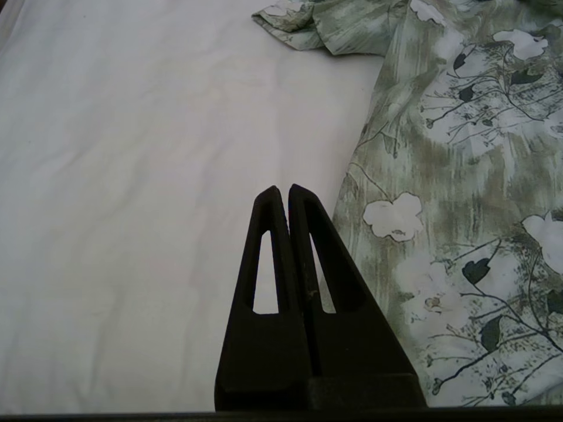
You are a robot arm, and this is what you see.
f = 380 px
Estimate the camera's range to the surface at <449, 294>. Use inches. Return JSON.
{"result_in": 10.8}
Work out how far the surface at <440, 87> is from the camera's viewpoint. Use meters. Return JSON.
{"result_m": 0.365}
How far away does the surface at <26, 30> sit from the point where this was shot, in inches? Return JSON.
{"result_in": 16.2}
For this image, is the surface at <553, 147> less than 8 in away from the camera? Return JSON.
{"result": false}
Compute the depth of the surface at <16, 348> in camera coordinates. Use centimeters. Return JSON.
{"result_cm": 26.4}
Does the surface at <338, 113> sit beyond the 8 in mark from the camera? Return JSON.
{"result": true}
